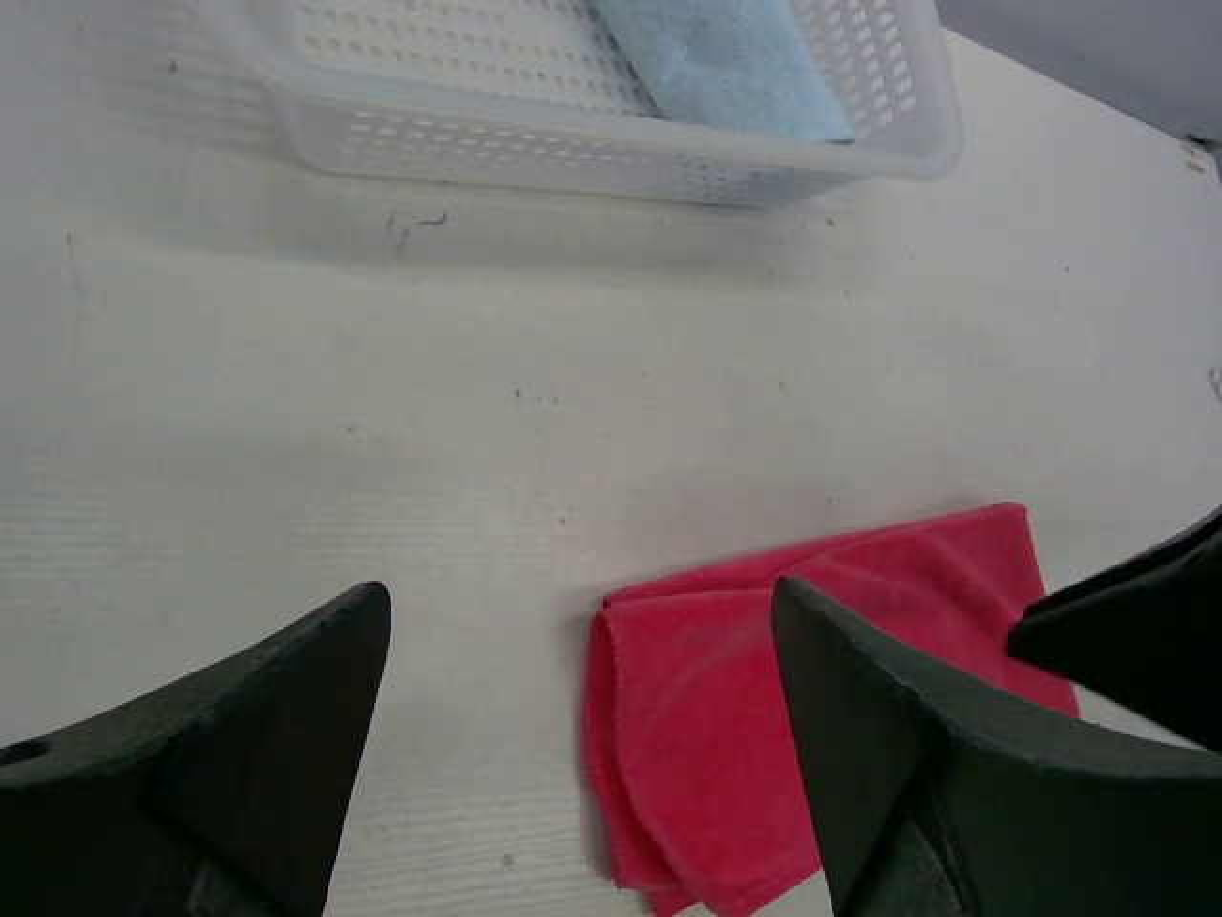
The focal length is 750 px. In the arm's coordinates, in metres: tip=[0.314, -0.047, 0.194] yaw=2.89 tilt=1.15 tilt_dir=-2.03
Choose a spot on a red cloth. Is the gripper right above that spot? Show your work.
Red cloth: at (690, 744)
Where the gripper would land: (415, 628)
Error right in the picture ~ 0.124 m
Error up in the picture ~ -0.050 m
Picture right, in the arm's axes = (cos(yaw), sin(yaw)) = (cos(2.89), sin(2.89)) = (-0.969, 0.249)
Picture up, in the arm's axes = (-sin(yaw), cos(yaw)) = (-0.249, -0.969)
Move = error right * picture right + error up * picture up = 0.124 * (-0.969, 0.249) + (-0.050) * (-0.249, -0.969) = (-0.108, 0.079) m
Target = tip + move = (0.314, -0.047) + (-0.108, 0.079) = (0.206, 0.032) m
Length of the move = sqrt((-0.108)**2 + 0.079**2) = 0.134 m
Lined up (within 0.02 m)? 0.134 >= 0.02, so no
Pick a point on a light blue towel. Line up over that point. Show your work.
Light blue towel: at (718, 62)
Where the gripper would land: (415, 628)
Error right in the picture ~ 0.117 m
Error up in the picture ~ 0.276 m
Picture right, in the arm's axes = (cos(yaw), sin(yaw)) = (cos(2.89), sin(2.89)) = (-0.969, 0.249)
Picture up, in the arm's axes = (-sin(yaw), cos(yaw)) = (-0.249, -0.969)
Move = error right * picture right + error up * picture up = 0.117 * (-0.969, 0.249) + 0.276 * (-0.249, -0.969) = (-0.182, -0.238) m
Target = tip + move = (0.314, -0.047) + (-0.182, -0.238) = (0.132, -0.285) m
Length of the move = sqrt((-0.182)**2 + (-0.238)**2) = 0.300 m
Already lined up (within 0.02 m)? 0.300 >= 0.02, so no
